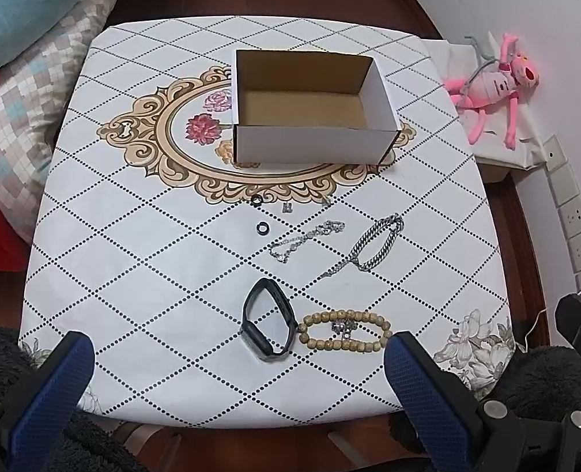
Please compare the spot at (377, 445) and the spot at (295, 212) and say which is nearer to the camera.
spot at (295, 212)
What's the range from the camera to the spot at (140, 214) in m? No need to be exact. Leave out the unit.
0.35
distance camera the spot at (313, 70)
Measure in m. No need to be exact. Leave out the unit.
0.40
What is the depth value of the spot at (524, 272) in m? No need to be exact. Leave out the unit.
0.86
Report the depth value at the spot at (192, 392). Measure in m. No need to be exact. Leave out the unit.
0.29
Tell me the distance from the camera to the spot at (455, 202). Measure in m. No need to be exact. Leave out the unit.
0.41
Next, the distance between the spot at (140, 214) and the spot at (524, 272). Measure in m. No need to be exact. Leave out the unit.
0.99
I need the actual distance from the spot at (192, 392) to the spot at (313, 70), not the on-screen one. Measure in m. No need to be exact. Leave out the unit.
0.38
